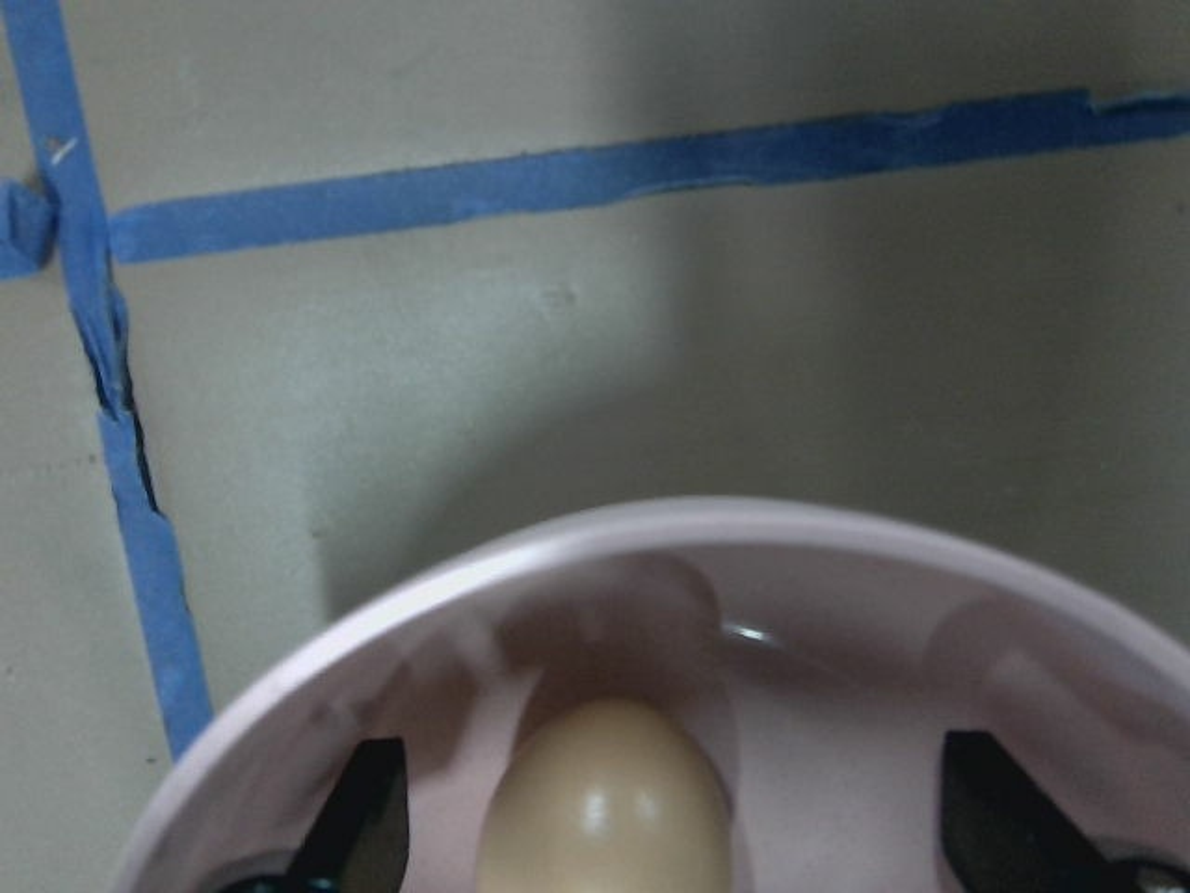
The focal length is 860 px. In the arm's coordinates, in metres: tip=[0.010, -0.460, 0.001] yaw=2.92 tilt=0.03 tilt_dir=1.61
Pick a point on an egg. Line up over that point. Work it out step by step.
Egg: at (607, 799)
Going straight down, the gripper lands at: (667, 759)
Error right in the picture: about -0.012 m
Error up in the picture: about 0.008 m (measured in the arm's xy plane; from this camera angle, the point appears below the landing spot)
Picture right, in the arm's axes = (cos(yaw), sin(yaw)) = (cos(2.92), sin(2.92)) = (-0.976, 0.220)
Picture up, in the arm's axes = (-sin(yaw), cos(yaw)) = (-0.220, -0.976)
Move = error right * picture right + error up * picture up = -0.012 * (-0.976, 0.220) + 0.008 * (-0.220, -0.976) = (0.010, -0.010) m
Target = tip + move = (0.010, -0.460) + (0.010, -0.010) = (0.020, -0.470) m
Length of the move = sqrt(0.010^2 + (-0.010)^2) = 0.014 m
Lined up to begin with (within 0.02 m)? 0.014 < 0.02, so yes
